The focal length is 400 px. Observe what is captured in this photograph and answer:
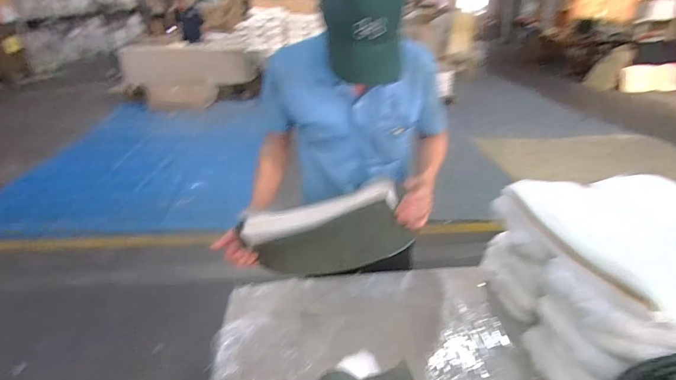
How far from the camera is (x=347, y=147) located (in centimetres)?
104.3

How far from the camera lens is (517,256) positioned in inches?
38.99

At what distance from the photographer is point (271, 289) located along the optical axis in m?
1.112

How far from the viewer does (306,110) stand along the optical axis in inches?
40.47

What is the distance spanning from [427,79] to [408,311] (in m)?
0.583

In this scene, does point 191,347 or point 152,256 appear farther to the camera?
point 152,256

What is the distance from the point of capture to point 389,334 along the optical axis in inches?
38.56

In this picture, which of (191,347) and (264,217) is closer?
(264,217)

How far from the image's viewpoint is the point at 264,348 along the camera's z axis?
0.919m

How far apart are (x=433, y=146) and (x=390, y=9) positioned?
0.438 metres

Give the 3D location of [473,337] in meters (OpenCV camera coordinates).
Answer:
(0.324, 0.354, 0.958)

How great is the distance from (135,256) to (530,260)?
6.897 ft

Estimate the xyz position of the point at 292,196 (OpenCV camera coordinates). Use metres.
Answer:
(-0.127, 0.017, 1.120)

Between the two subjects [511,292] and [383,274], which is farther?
[383,274]

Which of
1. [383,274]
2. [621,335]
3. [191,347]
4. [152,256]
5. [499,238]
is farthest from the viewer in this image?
[152,256]

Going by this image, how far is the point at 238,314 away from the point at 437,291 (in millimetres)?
543

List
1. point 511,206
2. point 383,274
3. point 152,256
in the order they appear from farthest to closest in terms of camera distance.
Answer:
1. point 152,256
2. point 383,274
3. point 511,206

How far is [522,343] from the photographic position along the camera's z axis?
0.923 metres

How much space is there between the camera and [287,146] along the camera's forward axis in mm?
1106

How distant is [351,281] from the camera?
113.2 cm

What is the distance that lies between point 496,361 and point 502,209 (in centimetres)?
34.6

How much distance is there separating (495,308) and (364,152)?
538mm

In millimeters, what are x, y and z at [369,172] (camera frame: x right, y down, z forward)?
(83, -46, 1044)
